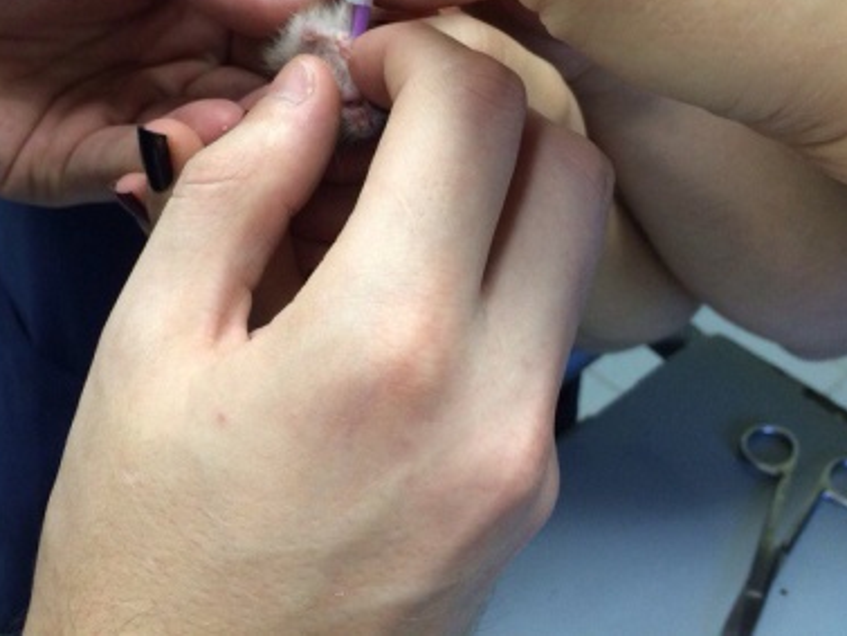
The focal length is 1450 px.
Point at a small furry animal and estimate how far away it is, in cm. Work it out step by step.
Location: (335, 55)
Opposite edges: (299, 12), (374, 135)
Apparent span = sqrt((374 - 299)^2 + (135 - 12)^2) = 144 px
Actual span: about 3.3 cm
Depth = focal length * actual span / apparent span = 1450 * 3.3 / 144 = 33.2 cm
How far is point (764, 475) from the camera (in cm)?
42.3
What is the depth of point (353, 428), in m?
0.25
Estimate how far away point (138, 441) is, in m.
0.26
